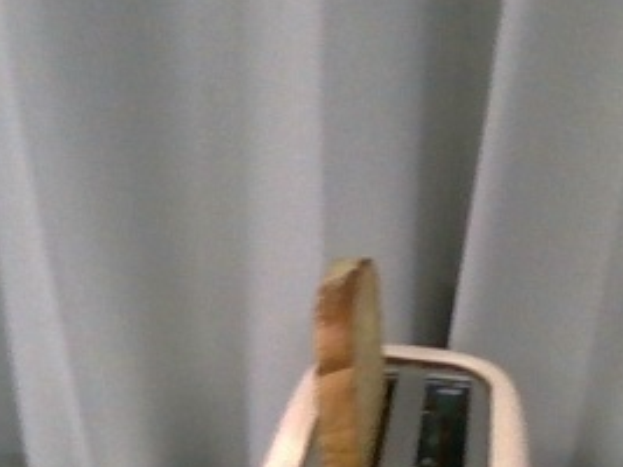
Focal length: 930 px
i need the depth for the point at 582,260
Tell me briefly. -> About 54.6 cm.
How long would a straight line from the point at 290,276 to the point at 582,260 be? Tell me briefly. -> Somewhere around 17.5 cm.
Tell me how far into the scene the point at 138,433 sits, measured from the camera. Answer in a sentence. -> It's about 65.7 cm away.
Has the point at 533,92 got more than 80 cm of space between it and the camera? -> nope
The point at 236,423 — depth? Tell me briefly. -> Depth: 64.6 cm.
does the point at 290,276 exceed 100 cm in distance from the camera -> nope
